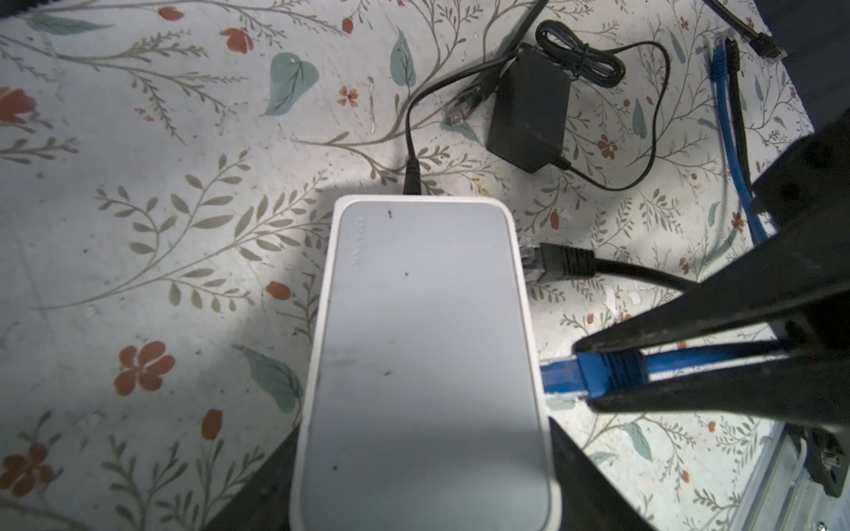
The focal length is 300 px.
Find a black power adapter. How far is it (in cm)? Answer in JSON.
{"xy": [532, 93], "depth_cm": 15.9}
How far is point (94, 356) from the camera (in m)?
0.10
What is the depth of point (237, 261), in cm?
11.8
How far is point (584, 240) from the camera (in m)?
0.19
